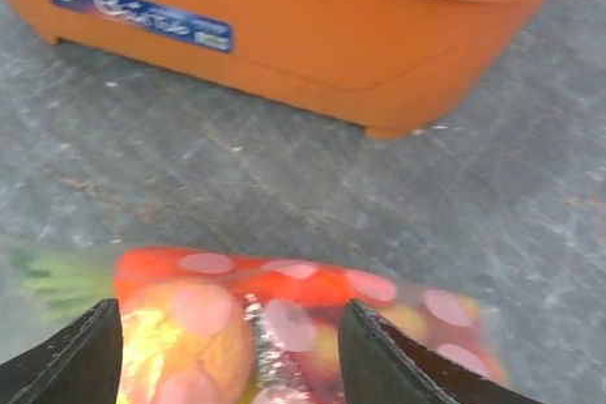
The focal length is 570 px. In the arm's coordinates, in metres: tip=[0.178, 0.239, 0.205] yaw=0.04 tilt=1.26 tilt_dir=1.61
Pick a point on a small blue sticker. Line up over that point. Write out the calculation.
Small blue sticker: at (94, 1)
Going straight down, the gripper lands at: (227, 366)
Offset right in the image ≈ -0.081 m
Offset up in the image ≈ 0.219 m
Image right, in the arm's axes = (cos(yaw), sin(yaw)) = (cos(0.04), sin(0.04)) = (0.999, 0.040)
Image up, in the arm's axes = (-sin(yaw), cos(yaw)) = (-0.040, 0.999)
Move = offset right · image right + offset up · image up = -0.081 · (0.999, 0.040) + 0.219 · (-0.040, 0.999) = (-0.090, 0.216) m
Target = tip + move = (0.178, 0.239) + (-0.090, 0.216) = (0.088, 0.455) m
Length of the move = √((-0.090)² + 0.216²) = 0.234 m
Already lined up (within 0.02 m)? 0.234 ≥ 0.02, so no
